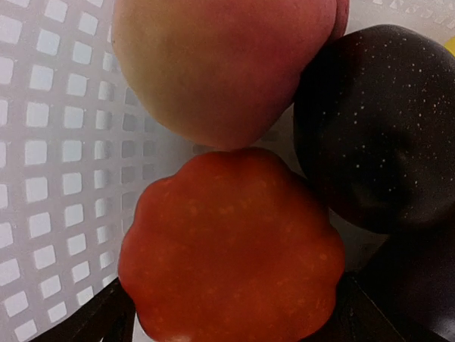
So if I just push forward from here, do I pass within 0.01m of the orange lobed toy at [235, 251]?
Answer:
No
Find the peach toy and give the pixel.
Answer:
[227, 46]
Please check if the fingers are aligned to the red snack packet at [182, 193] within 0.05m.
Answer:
Not in view
